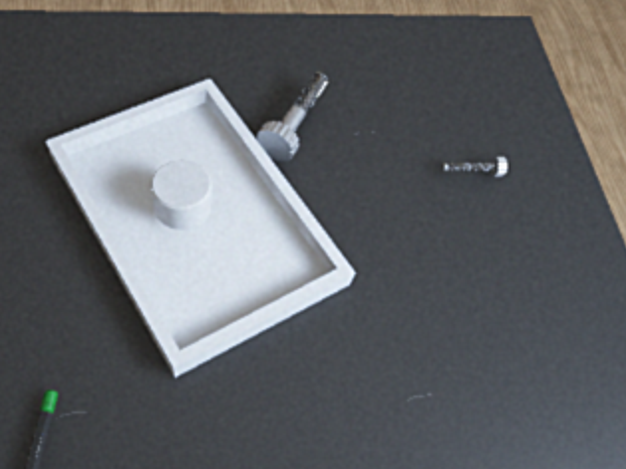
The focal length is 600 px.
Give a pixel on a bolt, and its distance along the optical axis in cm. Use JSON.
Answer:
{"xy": [281, 134], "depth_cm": 41.5}

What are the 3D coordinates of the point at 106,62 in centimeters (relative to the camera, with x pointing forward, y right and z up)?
(46.2, -16.2, 13.2)

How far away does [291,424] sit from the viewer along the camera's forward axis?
33.9cm

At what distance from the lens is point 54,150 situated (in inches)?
15.41

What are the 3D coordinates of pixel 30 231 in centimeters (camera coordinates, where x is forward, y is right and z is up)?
(37.4, -18.5, 0.2)

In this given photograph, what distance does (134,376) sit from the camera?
336 millimetres

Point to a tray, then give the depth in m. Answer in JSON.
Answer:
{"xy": [215, 259], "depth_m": 0.384}

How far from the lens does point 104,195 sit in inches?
15.53

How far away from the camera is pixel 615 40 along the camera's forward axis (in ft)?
6.419

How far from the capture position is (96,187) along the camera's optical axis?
0.397 metres

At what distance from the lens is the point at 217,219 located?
0.400 metres

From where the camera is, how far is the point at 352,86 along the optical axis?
490 mm
